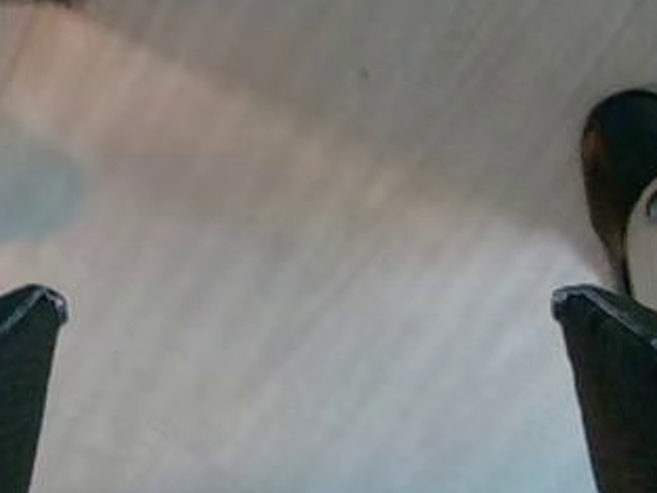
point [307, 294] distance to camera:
27.5 inches.
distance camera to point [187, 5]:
25.8 inches.
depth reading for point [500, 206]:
25.6 inches.
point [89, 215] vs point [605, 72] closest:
Point [605, 72].
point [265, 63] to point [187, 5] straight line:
3.1 inches.
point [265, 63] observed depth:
25.7 inches.
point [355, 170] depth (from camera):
26.0 inches.
